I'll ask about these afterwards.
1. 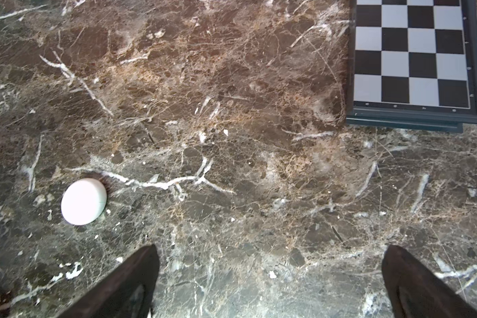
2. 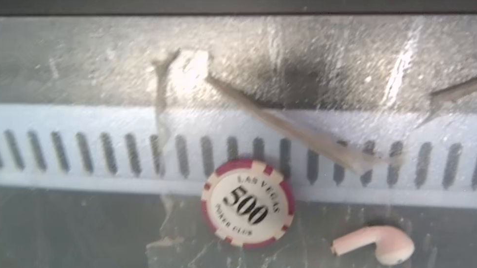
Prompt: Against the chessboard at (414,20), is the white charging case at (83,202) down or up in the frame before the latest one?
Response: Down.

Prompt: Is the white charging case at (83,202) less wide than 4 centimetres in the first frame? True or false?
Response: False.

